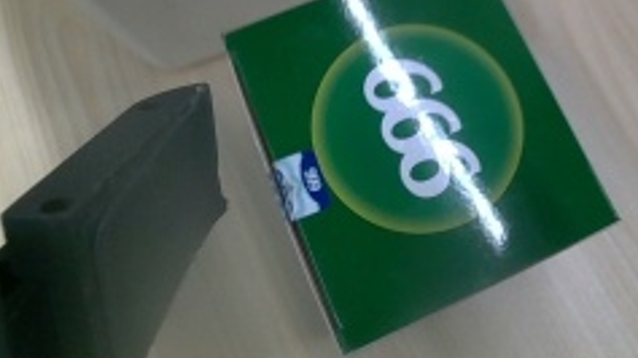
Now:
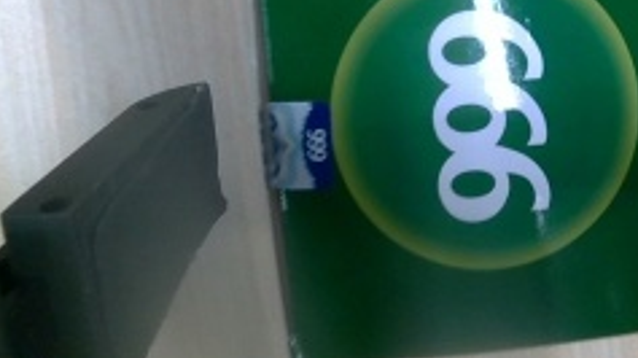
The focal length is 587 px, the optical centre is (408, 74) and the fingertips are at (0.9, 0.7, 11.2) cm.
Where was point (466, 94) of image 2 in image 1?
[399, 114]
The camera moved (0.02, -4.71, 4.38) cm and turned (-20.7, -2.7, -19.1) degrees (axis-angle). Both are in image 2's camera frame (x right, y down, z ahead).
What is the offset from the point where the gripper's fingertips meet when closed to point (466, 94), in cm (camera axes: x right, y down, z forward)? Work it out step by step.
In image 1: (399, 114)
Lens distortion: small
Corrected for the turn = (399, 114) rotated by (20.7, 2.7, 19.1) degrees = (450, -100)
Parallax in y = -100 - 94 = -194 px
Pixels from centre = -100 - 74 = -174 px
Depth = (focal length * move down - pixels from centre * move ahead) / parallax = (587 * (-4.71) - (-174) * 4.38) / (-194) = (-2764.77 - (-762.12)) / (-194) = -2002.65 / (-194) = 10.3 cm
Right of the camera = (x - centre x) * depth / focal length = (466 - 408) * 10.3 / 587 = 1.0 cm
Down from the camera = (y - centre y) * depth / focal length = (94 - 74) * 10.3 / 587 = 0.4 cm
From the fingertips = (right, down, depth) - fingertips = (1.0, 0.4, 10.3) - (0.9, 0.7, 11.2) = (0.1, -0.3, -0.9) cm
Would closing now pinch that exact spot? yes
